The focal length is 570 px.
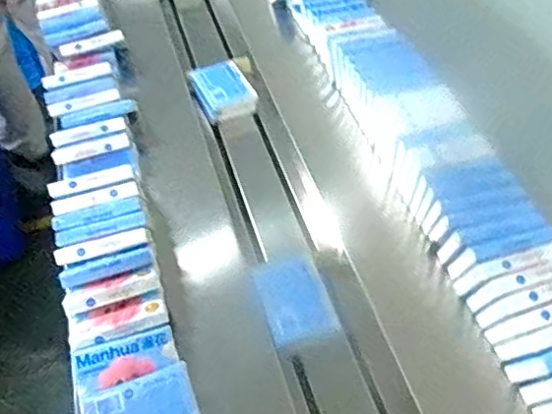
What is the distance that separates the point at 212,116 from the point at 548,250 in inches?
23.85

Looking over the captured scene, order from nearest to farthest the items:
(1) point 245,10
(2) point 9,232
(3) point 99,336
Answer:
(3) point 99,336, (2) point 9,232, (1) point 245,10

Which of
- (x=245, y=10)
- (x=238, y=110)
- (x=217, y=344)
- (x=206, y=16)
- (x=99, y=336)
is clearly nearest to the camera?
(x=99, y=336)

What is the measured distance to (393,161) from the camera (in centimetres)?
90.0

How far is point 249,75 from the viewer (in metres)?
1.11

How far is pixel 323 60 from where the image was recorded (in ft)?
3.63

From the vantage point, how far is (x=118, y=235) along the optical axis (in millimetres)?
747

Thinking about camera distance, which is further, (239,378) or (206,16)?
(206,16)

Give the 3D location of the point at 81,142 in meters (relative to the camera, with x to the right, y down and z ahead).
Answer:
(-0.309, -0.103, 0.904)

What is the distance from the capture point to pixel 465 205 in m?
0.75

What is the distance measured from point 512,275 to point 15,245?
1590 mm

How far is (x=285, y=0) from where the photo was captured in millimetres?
1183

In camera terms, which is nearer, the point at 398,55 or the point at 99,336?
the point at 99,336

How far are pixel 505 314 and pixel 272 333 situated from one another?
0.939 feet

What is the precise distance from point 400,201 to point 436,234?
111mm

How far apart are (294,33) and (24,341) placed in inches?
47.94

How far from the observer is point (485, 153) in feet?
2.70

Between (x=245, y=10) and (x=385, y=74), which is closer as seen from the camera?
(x=385, y=74)

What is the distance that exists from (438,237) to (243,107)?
454 mm

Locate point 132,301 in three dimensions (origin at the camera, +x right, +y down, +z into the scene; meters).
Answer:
(-0.179, 0.118, 0.710)

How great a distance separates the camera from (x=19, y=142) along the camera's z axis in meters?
2.00

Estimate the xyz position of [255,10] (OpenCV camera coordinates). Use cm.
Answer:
(-7.1, -67.5, 195.4)

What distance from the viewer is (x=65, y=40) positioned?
1.08 metres
